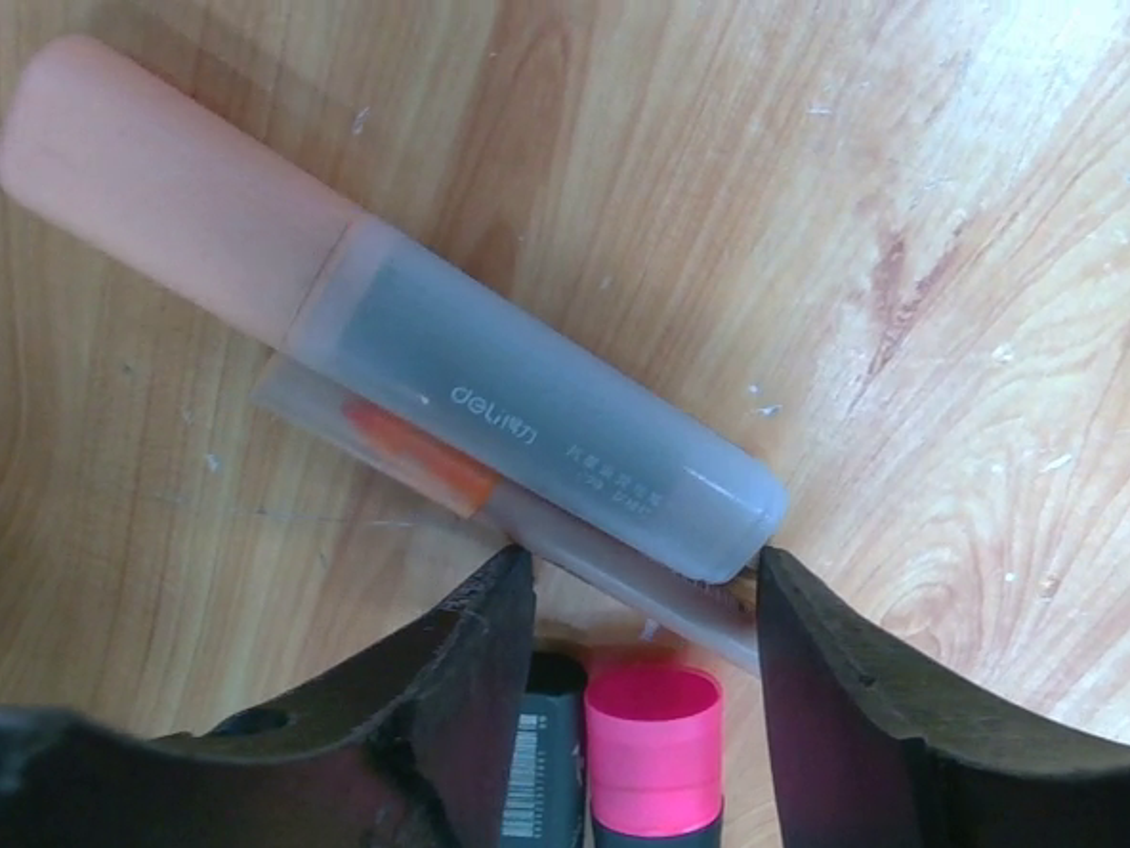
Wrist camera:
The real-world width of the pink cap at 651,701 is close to 26 mm.
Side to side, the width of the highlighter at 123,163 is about 23 mm.
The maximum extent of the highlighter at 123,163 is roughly 117 mm.
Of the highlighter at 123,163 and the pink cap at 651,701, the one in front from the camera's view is the highlighter.
